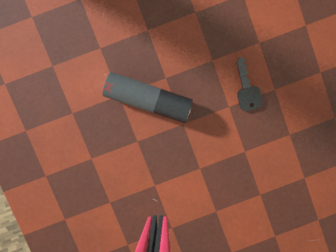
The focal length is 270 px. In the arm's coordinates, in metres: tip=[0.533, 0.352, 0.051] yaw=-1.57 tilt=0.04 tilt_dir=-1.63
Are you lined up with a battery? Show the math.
Battery: at (146, 97)
Where the gripper would land: (161, 168)
Gap right in the picture ≈ -0.010 m
Gap up in the picture ≈ 0.064 m
Picture right, in the arm's axes = (cos(yaw), sin(yaw)) = (cos(-1.57), sin(-1.57)) = (0.001, -1.000)
Picture up, in the arm's axes = (-sin(yaw), cos(yaw)) = (1.000, 0.001)
Move = gap right × picture right + gap up × picture up = -0.010 × (0.001, -1.000) + 0.064 × (1.000, 0.001) = (0.064, 0.010) m
Goal = tip + move = (0.533, 0.352) + (0.064, 0.010) = (0.597, 0.362) m
Length of the move = √(0.064² + 0.010²) = 0.065 m
Lined up (within 0.02 m)? 0.065 ≥ 0.02, so no
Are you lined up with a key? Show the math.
Key: at (247, 90)
Where the gripper would land: (161, 168)
Gap right in the picture ≈ 0.074 m
Gap up in the picture ≈ 0.068 m
Picture right, in the arm's axes = (cos(yaw), sin(yaw)) = (cos(-1.57), sin(-1.57)) = (0.001, -1.000)
Picture up, in the arm's axes = (-sin(yaw), cos(yaw)) = (1.000, 0.001)
Move = gap right × picture right + gap up × picture up = 0.074 × (0.001, -1.000) + 0.068 × (1.000, 0.001) = (0.068, -0.074) m
Goal = tip + move = (0.533, 0.352) + (0.068, -0.074) = (0.601, 0.278) m
Length of the move = √(0.068² + (-0.074)²) = 0.100 m
Lined up (within 0.02 m)? 0.100 ≥ 0.02, so no
